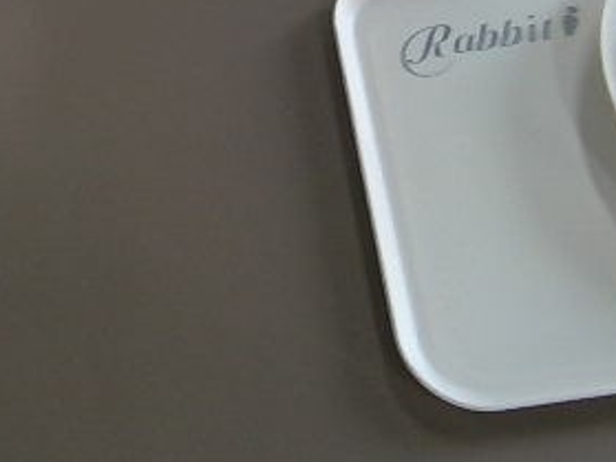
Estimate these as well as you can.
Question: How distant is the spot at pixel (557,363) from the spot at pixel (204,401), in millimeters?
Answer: It comes to 145 mm.

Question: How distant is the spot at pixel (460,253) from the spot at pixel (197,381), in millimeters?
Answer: It comes to 124 mm.

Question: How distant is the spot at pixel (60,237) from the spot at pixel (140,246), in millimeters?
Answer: It comes to 38 mm.

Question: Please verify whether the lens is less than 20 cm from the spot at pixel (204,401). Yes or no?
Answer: No

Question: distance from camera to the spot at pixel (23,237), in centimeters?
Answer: Somewhere near 47.1 cm.

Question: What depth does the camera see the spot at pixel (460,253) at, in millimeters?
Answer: That's 448 mm.

